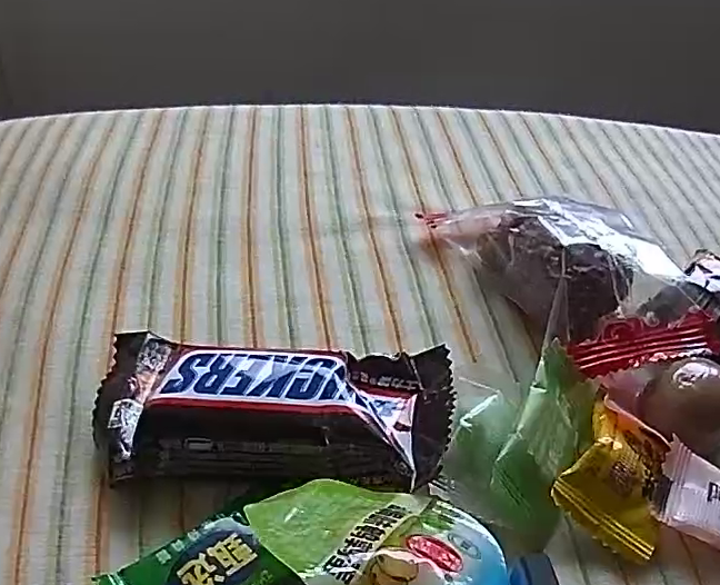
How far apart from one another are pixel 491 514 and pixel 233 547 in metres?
0.053

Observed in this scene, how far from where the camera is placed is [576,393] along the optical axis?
158mm

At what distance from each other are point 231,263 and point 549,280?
0.091 metres

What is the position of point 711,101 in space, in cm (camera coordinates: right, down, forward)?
(41.5, -24.6, 73.0)

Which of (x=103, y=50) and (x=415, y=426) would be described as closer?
(x=415, y=426)

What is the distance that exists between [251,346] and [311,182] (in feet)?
0.259

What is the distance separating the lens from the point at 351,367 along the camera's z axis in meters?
0.152

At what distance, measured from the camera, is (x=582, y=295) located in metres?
0.173

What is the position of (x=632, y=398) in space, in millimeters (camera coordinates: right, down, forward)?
(68, 25, 160)

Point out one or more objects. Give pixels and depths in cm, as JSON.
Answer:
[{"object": "green-and-blue jelly packet", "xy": [416, 569], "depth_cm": 10.2}]

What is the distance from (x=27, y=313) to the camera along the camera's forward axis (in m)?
0.179

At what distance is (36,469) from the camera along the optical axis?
0.465 feet

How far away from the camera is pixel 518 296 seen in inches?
7.46

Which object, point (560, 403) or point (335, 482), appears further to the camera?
point (560, 403)

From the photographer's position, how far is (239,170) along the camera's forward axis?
0.780 ft

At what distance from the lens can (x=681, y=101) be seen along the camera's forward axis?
727 millimetres

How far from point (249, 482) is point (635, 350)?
0.332 ft

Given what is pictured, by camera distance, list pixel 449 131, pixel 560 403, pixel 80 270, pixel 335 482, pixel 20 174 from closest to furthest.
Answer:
pixel 335 482 → pixel 560 403 → pixel 80 270 → pixel 20 174 → pixel 449 131
